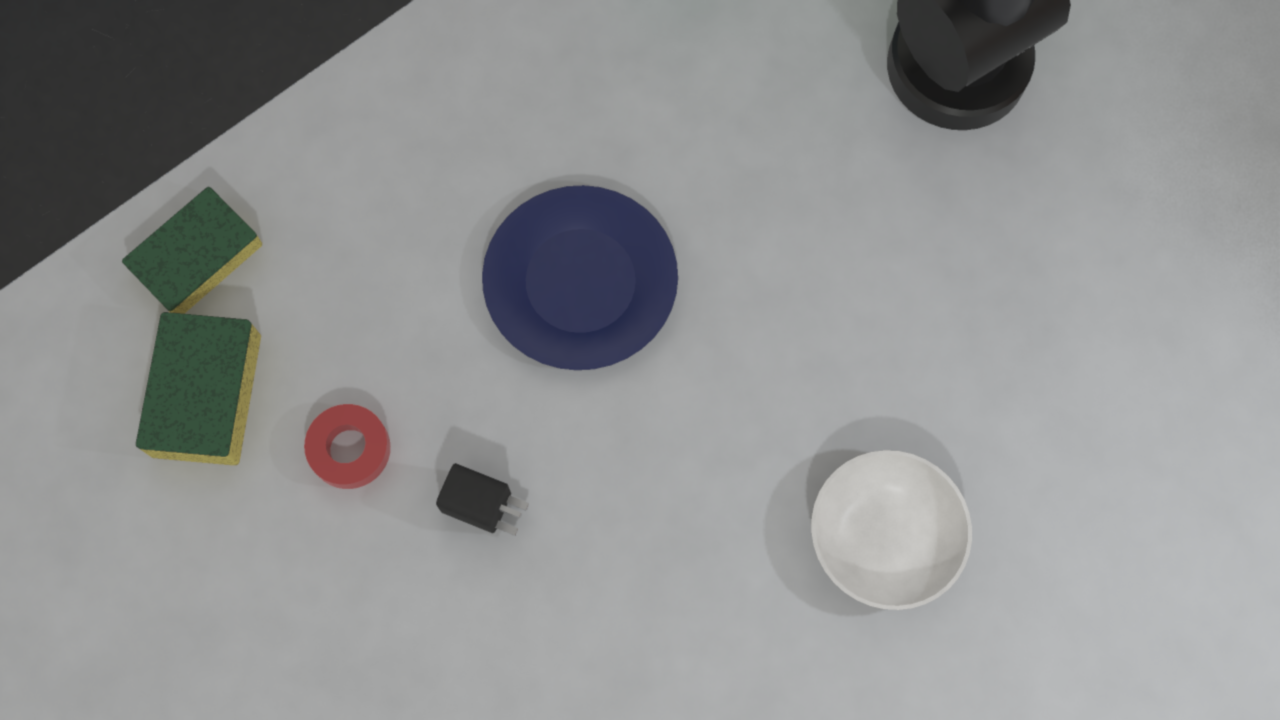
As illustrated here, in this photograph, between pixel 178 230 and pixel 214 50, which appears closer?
pixel 178 230

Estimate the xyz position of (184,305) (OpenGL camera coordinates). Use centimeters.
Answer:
(-37.9, 4.5, -122.4)

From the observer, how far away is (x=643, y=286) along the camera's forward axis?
123.7cm

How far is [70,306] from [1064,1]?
33.79 inches

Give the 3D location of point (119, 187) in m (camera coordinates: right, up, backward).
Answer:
(-0.734, 0.243, -2.073)

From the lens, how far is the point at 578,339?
122.4 cm

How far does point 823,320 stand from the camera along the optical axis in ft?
4.059

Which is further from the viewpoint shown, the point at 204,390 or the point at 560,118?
the point at 560,118

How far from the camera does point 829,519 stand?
1176 millimetres

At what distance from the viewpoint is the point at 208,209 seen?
1.235 m

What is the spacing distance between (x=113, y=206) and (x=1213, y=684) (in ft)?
5.155

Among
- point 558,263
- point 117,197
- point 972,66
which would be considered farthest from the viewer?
point 117,197

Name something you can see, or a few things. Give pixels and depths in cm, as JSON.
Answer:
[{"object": "charger", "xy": [478, 500], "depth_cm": 114.8}]

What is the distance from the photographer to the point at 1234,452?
47.49 inches

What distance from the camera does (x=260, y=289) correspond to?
4.078 ft

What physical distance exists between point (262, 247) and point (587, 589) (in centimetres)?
40.4

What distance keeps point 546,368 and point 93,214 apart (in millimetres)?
1104

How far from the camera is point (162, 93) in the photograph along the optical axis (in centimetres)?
211.4
